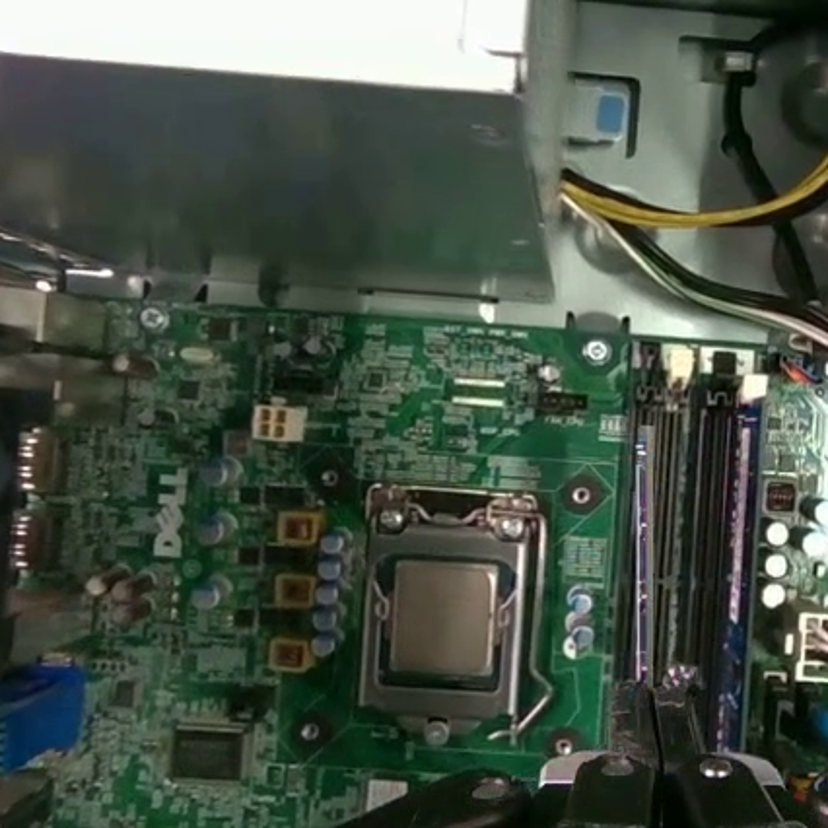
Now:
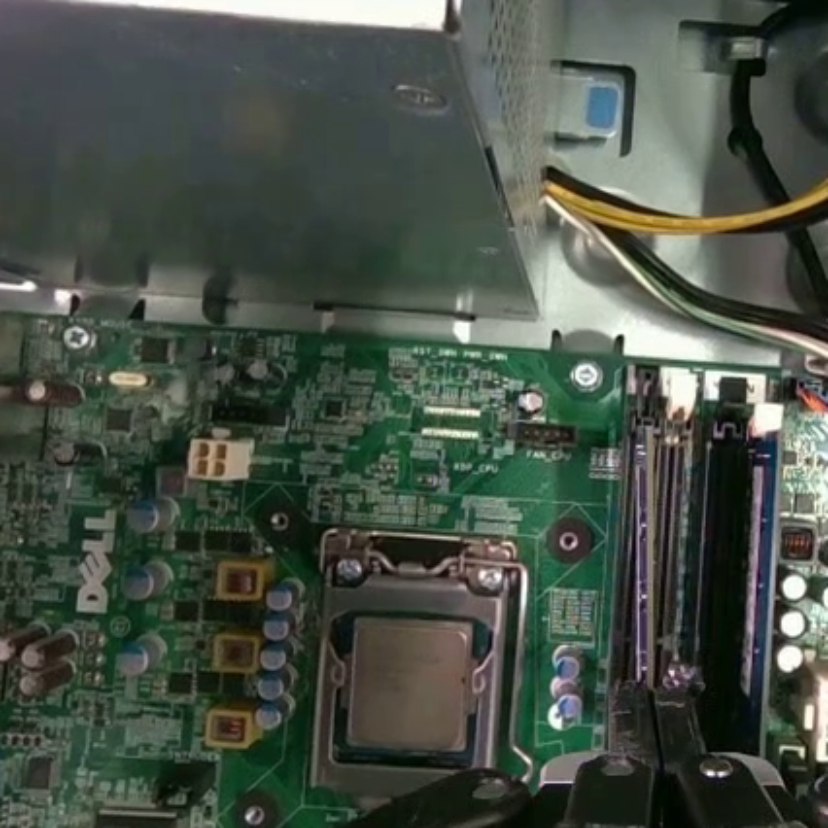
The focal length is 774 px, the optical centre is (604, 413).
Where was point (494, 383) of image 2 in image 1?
[516, 358]
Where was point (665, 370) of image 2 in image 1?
[666, 346]
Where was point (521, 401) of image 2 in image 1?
[540, 373]
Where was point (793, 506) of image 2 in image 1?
[778, 465]
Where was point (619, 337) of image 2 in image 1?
[625, 317]
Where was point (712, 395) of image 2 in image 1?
[706, 368]
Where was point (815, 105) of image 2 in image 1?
[799, 111]
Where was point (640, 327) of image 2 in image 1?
[643, 309]
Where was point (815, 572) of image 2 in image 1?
[796, 522]
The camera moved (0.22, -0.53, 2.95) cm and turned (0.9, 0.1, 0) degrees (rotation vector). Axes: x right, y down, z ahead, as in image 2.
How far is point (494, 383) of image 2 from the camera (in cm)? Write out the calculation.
Same point in image 1: (516, 358)
Lens distortion: small
Corrected for the turn = (516, 358) rotated by (-0.9, -0.1, 0) degrees = (515, 370)
Parallax in x = 515 - 494 = 21 px
Pixels from centre = 515 - 604 = -89 px
Depth = (focal length × move right - pixels from centre × move ahead) / parallax = (774 × 0.22 - (-89) × 2.95) / 21 = (170.28 - (-262.55)) / 21 = 432.83 / 21 = 20.6 cm
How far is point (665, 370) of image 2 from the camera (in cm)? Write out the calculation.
Same point in image 1: (666, 346)
Lens distortion: small
Corrected for the turn = (666, 346) rotated by (-0.9, -0.1, 0) degrees = (665, 358)
Parallax in y = 358 - 370 = -12 px
Pixels from centre = 358 - 413 = -55 px
Depth = (focal length × move down - pixels from centre × move ahead) / parallax = (774 × (-0.53) - (-55) × 2.95) / (-12) = (-410.22 - (-162.25)) / (-12) = -247.97 / (-12) = 20.7 cm
